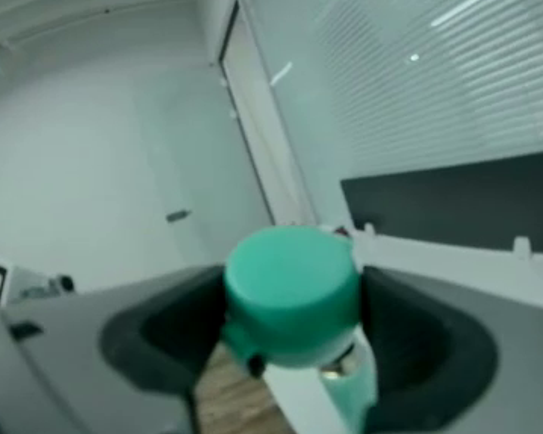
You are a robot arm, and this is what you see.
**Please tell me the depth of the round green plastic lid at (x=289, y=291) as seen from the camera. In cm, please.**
Approx. 9.1 cm

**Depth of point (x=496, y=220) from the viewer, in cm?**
Approx. 42.3 cm

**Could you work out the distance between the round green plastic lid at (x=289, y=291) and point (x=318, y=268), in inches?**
Approx. 0.6 in

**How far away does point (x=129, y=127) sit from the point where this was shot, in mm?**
Approx. 1978 mm

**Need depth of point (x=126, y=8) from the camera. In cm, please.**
Approx. 173.8 cm

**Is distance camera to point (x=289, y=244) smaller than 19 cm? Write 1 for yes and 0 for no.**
1

